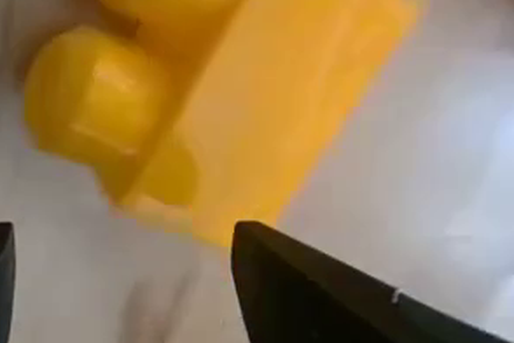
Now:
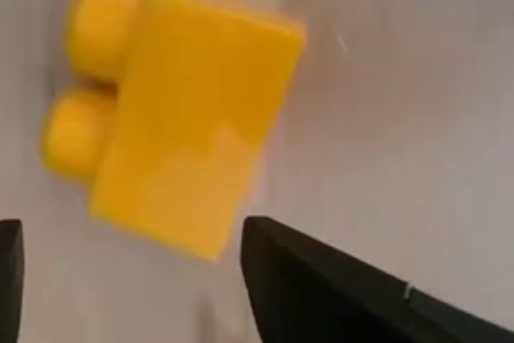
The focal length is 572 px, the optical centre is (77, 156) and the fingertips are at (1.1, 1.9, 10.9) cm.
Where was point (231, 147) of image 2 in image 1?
[309, 135]
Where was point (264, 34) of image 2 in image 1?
[393, 2]
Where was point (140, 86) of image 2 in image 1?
[241, 51]
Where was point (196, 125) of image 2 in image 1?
[285, 106]
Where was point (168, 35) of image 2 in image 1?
out of view
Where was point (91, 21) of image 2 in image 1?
out of view
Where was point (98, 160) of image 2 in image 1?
[152, 140]
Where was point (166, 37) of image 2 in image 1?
out of view
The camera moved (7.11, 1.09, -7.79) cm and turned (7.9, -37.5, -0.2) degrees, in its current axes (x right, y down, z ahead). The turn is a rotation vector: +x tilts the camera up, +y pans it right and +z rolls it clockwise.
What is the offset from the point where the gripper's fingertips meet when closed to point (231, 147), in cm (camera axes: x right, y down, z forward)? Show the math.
Same point in image 1: (309, 135)
Lens distortion: small
Corrected for the turn = (309, 135) rotated by (-7.9, 37.5, 0.2) degrees = (1057, 236)
Shift in x = 1057 - 231 = 826 px
Pixels from centre = 1057 - 77 = 980 px
Depth = (focal length * move right - pixels from centre * move ahead) / shift = (572 * 7.11 - 980 * (-7.79)) / 826 = (4066.92 - (-7634.2)) / 826 = 11701.12 / 826 = 14.2 cm
Right of the camera = (x - centre x) * depth / focal length = (231 - 77) * 14.2 / 572 = 3.8 cm
Down from the camera = (y - centre y) * depth / focal length = (147 - 156) * 14.2 / 572 = -0.2 cm
Offset = (right, down, depth) - fingertips = (3.8, -0.2, 14.2) - (1.1, 1.9, 10.9) = (2.7, -2.1, 3.3) cm
Between the fingers? no
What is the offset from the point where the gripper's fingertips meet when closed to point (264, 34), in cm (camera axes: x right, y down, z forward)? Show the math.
Same point in image 1: (393, 2)
Lens distortion: small
Corrected for the turn = (393, 2) rotated by (-7.9, 37.5, 0.2) degrees = (1329, -33)
Shift in x = 1329 - 264 = 1065 px
Pixels from centre = 1329 - 77 = 1252 px
Depth = (focal length * move right - pixels from centre * move ahead) / shift = (572 * 7.11 - 1252 * (-7.79)) / 1065 = (4066.92 - (-9753.08)) / 1065 = 13820 / 1065 = 13.0 cm
Right of the camera = (x - centre x) * depth / focal length = (264 - 77) * 13.0 / 572 = 4.2 cm
Down from the camera = (y - centre y) * depth / focal length = (34 - 156) * 13.0 / 572 = -2.8 cm
Offset = (right, down, depth) - fingertips = (4.2, -2.8, 13.0) - (1.1, 1.9, 10.9) = (3.1, -4.7, 2.1) cm
Between the fingers? no
